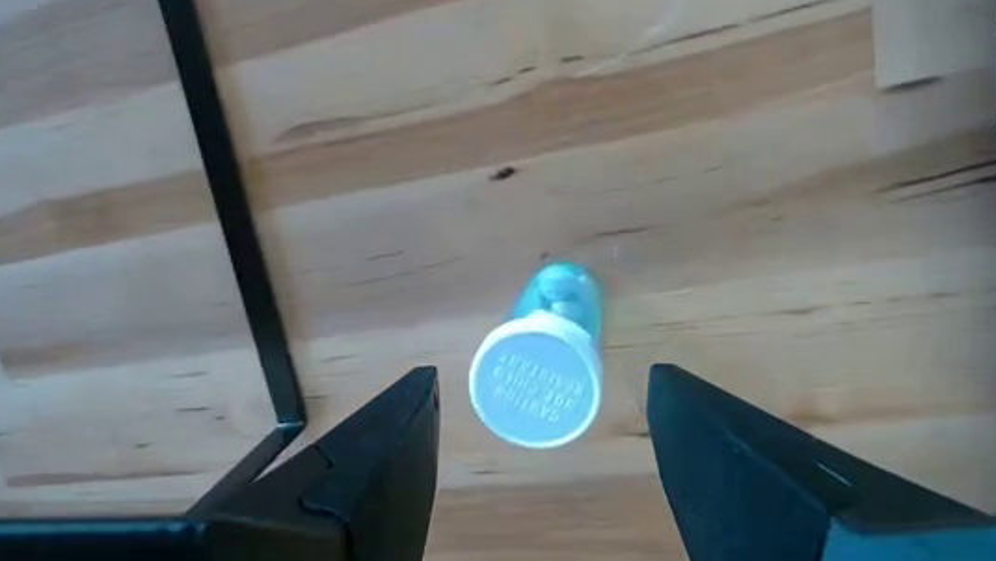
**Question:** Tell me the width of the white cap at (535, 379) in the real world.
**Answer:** 0.025 m

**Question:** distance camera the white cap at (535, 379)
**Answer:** 0.117 m

